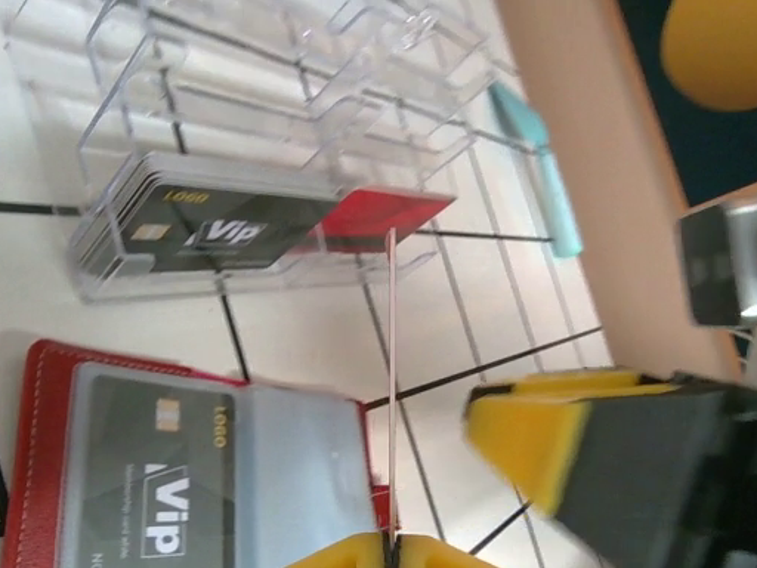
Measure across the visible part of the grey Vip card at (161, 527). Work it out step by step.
Real size ≈ 5.8 cm
Edges: (64, 522), (234, 532)
Size in the image = √((234 − 64)² + (532 − 522)²) = 170 px
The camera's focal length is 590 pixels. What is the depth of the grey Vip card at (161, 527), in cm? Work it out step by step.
Distance from the camera = focal length × real size / size in the image = 590 × 5.8 / 170 = 20.1 cm
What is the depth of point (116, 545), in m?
0.180
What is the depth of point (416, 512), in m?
0.310
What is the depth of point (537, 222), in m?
0.574
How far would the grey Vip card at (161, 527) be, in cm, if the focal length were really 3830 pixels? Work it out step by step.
Distance from the camera = focal length × real size / size in the image = 3830 × 5.8 / 170 = 130.7 cm
